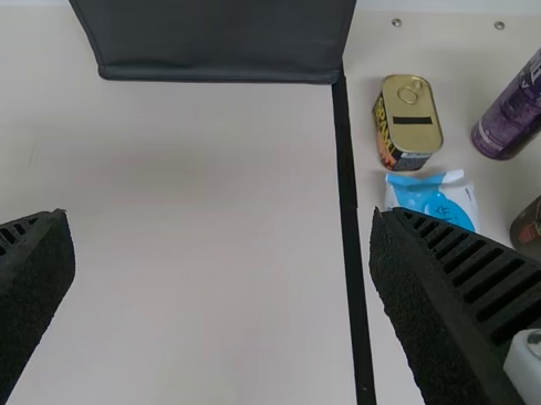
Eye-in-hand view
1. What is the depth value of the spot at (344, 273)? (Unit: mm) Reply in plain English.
The camera sees the spot at (344, 273) at a depth of 448 millimeters.
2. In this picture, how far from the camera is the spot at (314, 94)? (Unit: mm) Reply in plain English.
The spot at (314, 94) has a depth from the camera of 535 millimeters.
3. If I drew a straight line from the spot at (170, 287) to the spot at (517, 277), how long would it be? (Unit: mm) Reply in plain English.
The spot at (517, 277) lies at a distance from the spot at (170, 287) of about 386 millimeters.
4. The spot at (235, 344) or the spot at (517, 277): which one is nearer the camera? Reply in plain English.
Of the two, the spot at (235, 344) and the spot at (517, 277), the one nearest the camera is the spot at (517, 277).
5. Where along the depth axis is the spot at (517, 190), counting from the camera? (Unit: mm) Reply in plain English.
The photo places the spot at (517, 190) at a depth of 497 millimeters.
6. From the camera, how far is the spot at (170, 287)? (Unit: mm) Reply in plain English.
The range from the camera to the spot at (170, 287) is 432 millimeters.
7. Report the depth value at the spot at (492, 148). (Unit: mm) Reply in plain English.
Looking through the camera, the spot at (492, 148) is about 496 millimeters away.
